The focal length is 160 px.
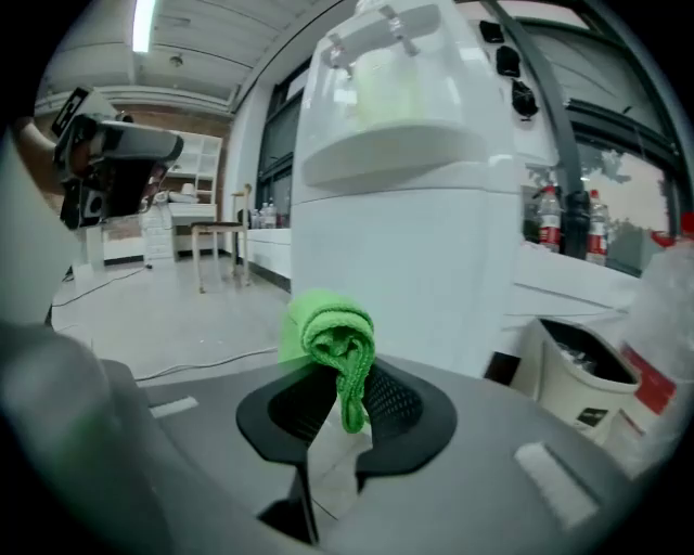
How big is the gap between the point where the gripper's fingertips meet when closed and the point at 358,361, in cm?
2.6

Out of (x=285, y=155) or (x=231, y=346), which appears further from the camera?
(x=285, y=155)

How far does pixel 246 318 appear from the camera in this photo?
606 millimetres

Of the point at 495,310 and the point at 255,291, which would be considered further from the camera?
the point at 255,291

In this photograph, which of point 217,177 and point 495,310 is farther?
point 217,177

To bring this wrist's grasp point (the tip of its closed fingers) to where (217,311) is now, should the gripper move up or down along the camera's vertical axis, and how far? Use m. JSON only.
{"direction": "down", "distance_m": 0.117}

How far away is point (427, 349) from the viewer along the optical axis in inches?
5.70

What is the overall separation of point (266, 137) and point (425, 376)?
8.463 ft

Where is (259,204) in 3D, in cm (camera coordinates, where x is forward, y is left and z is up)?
(178.8, 112.9, 87.6)

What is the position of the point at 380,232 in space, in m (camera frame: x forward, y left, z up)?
(0.161, -0.030, 0.043)

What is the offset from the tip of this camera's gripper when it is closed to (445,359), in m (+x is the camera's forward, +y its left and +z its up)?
(0.028, -0.099, -0.029)

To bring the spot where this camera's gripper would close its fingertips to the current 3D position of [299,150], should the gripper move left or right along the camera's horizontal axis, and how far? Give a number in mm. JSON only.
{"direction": "left", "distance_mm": 76}

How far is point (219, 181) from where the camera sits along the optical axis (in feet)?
6.435

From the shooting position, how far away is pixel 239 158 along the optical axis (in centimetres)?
147.1

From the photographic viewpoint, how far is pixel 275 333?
0.538 meters

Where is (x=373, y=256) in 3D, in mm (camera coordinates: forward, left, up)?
(170, -25, 19)

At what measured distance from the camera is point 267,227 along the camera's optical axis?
1.191 metres

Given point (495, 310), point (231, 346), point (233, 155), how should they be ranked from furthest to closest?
point (233, 155) > point (231, 346) > point (495, 310)

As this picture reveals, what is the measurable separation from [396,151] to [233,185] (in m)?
2.290

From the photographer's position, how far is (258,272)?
123.6 centimetres

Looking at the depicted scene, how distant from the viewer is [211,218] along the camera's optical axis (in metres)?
1.792

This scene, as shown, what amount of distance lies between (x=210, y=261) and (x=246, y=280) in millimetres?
1232

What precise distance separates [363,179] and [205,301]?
3.159 ft

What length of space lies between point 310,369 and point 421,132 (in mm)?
185

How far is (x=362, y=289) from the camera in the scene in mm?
186

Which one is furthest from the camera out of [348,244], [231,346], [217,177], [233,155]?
[217,177]

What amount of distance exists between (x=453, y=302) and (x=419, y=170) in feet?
0.398
